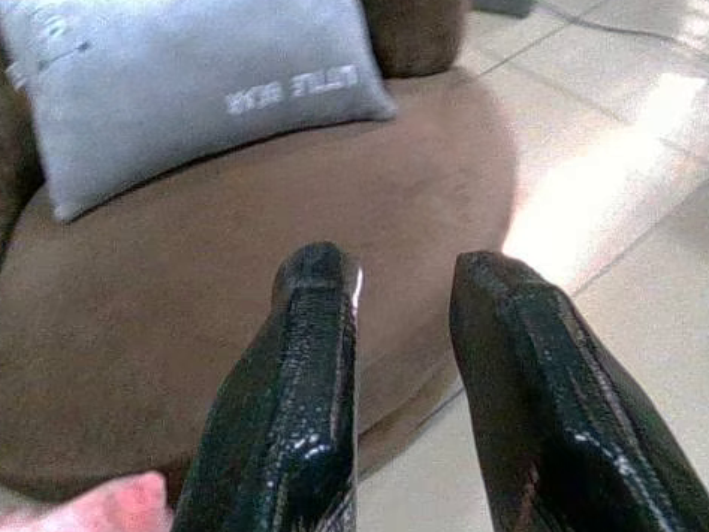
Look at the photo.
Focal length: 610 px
please estimate depth for the spot at pixel 141,523
A rough figure will do.
The spot at pixel 141,523 sits about 50 cm away.
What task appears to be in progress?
Possibly handling or arranging a pillow
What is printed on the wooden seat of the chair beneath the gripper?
The seat is not wooden; it appears to be upholstered in brown fabric.
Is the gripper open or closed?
It is open.
Find the distance between the rectangular grey fabric pillow at 189,57 and the camera. A rough figure will do.
I'd estimate 63 cm.
In this image, which is closer: the spot at pixel 169,425 or the spot at pixel 503,129?
The nearer one is the spot at pixel 169,425.
depth check: the spot at pixel 156,369 vs the spot at pixel 322,341, which is farther
Looks like the spot at pixel 156,369.
